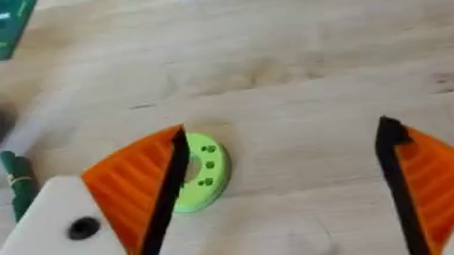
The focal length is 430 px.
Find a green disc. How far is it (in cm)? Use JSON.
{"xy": [201, 190], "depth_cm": 45.6}
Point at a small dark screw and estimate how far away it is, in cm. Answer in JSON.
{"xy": [87, 225], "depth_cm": 11.8}
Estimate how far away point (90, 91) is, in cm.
59.8
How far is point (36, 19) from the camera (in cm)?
71.4
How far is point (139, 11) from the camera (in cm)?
66.4
